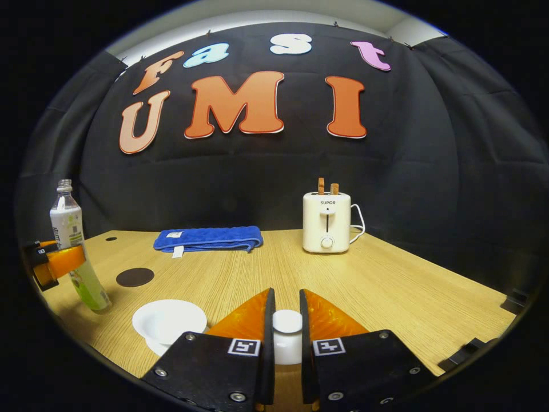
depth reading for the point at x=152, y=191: 69.3cm
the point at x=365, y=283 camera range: 30.6cm
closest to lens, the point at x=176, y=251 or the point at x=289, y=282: the point at x=289, y=282
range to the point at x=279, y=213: 77.1cm
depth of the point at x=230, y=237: 59.9cm
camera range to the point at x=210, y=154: 68.6cm
